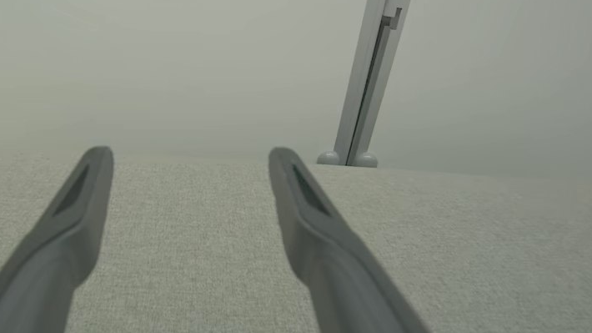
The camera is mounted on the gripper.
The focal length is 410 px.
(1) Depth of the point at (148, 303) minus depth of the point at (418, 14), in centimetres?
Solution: -44.4
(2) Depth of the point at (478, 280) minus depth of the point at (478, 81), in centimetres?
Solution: -44.0
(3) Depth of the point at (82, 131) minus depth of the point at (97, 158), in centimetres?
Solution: 59.7
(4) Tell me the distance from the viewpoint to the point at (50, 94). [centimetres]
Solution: 64.3
